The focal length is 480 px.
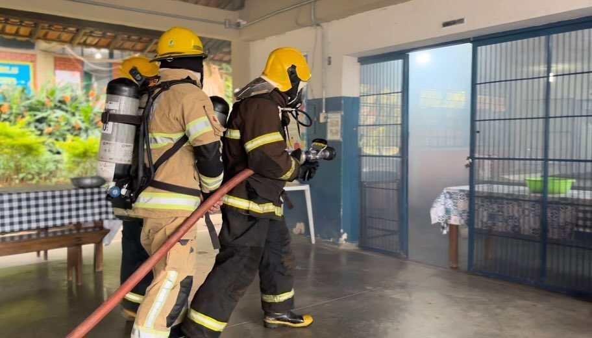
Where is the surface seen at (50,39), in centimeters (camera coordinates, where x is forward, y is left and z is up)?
(829, 421, 221)

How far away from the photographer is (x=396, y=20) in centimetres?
496

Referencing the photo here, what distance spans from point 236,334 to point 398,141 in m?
2.97

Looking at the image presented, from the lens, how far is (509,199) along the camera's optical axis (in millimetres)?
4277

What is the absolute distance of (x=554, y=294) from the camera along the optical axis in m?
3.94

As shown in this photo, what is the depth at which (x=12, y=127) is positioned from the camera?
870 centimetres

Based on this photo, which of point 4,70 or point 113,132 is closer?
point 113,132

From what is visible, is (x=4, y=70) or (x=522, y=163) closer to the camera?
(x=522, y=163)

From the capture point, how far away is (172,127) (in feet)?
8.36

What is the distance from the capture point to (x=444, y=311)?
11.7 ft

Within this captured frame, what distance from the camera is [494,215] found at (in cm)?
439

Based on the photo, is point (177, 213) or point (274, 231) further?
point (274, 231)

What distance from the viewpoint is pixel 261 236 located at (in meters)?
2.93

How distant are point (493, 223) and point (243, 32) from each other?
4.35m

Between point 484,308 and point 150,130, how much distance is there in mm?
2736

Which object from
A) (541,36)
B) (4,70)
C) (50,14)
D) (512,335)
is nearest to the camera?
(512,335)

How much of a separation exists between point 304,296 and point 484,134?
2.21m

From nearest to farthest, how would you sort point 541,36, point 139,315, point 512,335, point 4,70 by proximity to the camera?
point 139,315 < point 512,335 < point 541,36 < point 4,70

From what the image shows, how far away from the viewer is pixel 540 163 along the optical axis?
13.4 ft

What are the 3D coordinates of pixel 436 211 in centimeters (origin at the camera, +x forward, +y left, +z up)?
(482, -140, -42)

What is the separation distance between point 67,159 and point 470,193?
767 cm

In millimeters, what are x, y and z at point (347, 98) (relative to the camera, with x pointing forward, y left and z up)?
(5641, -603, 824)

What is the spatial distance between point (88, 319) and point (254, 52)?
5.39m
